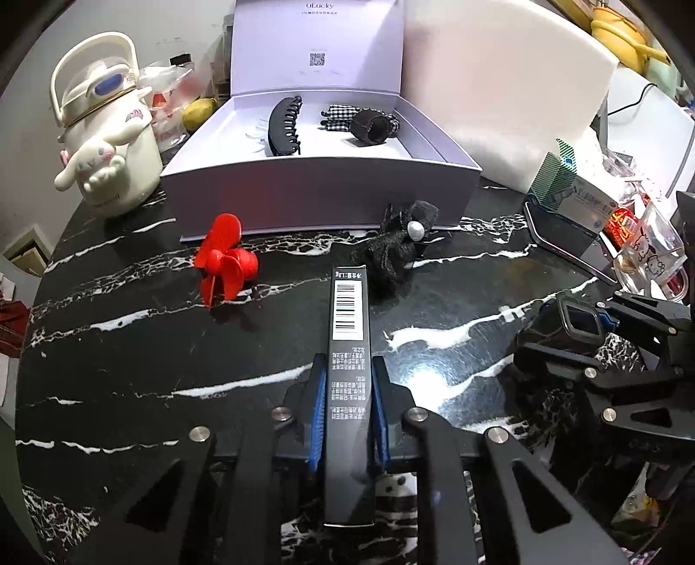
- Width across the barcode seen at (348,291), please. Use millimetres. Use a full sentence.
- The physical width of the barcode seen at (348,291) comes out to 13 mm.
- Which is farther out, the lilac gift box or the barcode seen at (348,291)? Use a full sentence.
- Between the lilac gift box and the barcode seen at (348,291), the more distant from the lens is the lilac gift box.
